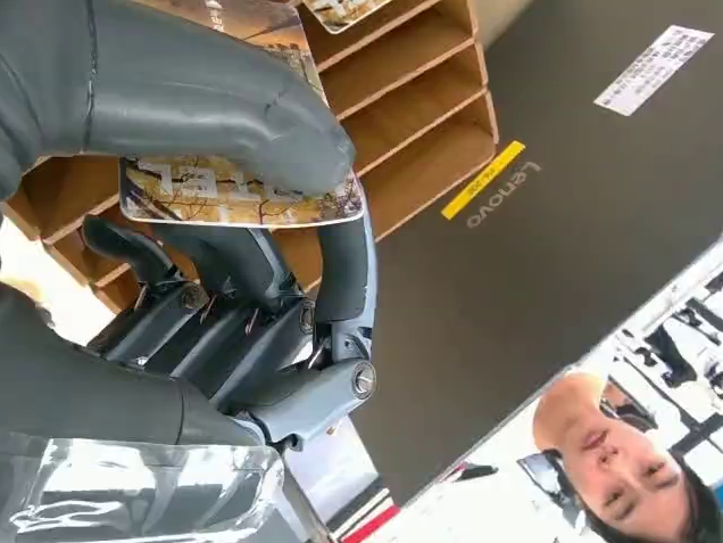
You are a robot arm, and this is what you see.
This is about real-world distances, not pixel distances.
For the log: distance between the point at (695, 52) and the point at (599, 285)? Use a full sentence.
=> distance from the point at (695, 52) to the point at (599, 285) is roughly 165 millimeters
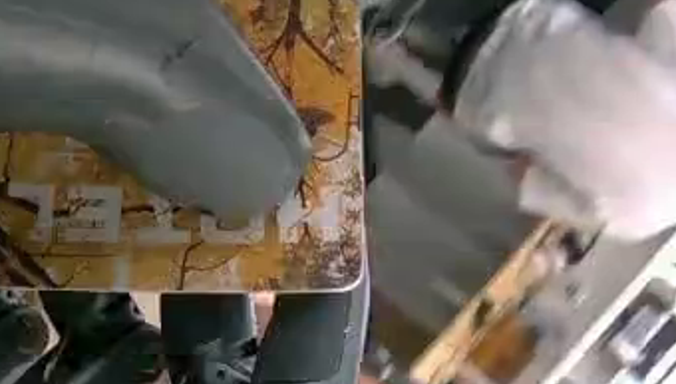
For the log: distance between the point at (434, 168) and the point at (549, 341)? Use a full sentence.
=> distance from the point at (434, 168) to the point at (549, 341) is roughly 682 millimeters
